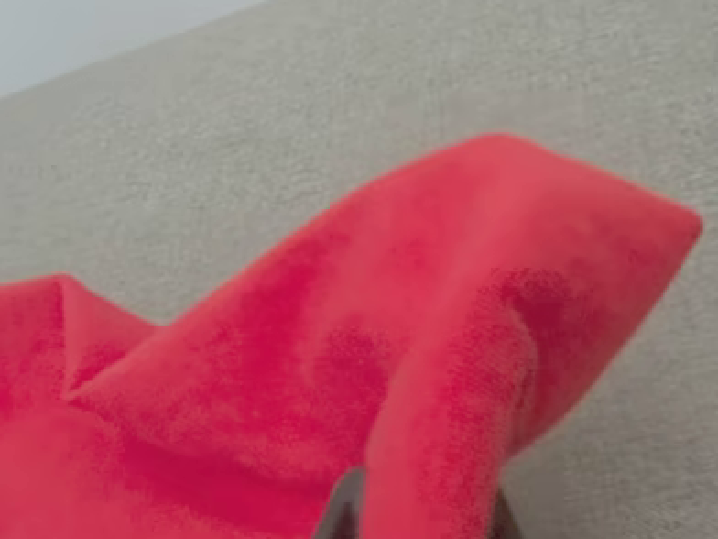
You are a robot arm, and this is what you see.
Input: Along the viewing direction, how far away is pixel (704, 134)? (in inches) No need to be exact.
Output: 7
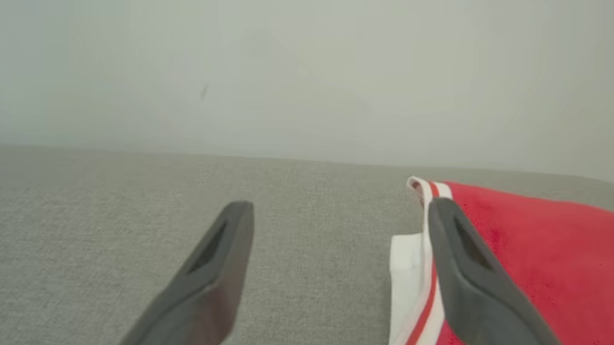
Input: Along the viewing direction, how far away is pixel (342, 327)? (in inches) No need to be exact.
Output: 9
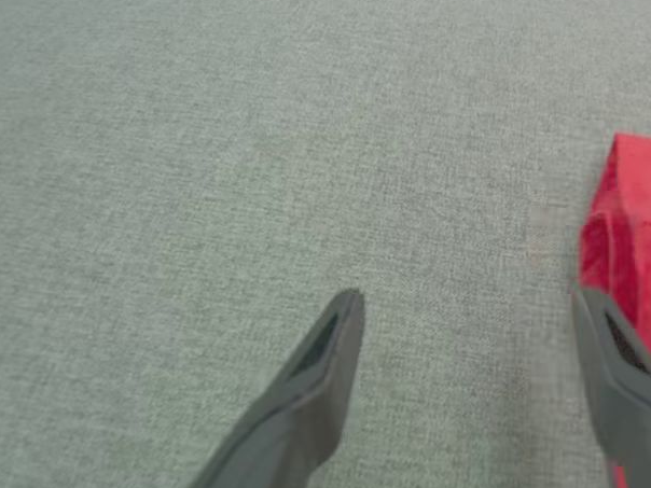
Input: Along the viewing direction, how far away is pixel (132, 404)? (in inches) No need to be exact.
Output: 5
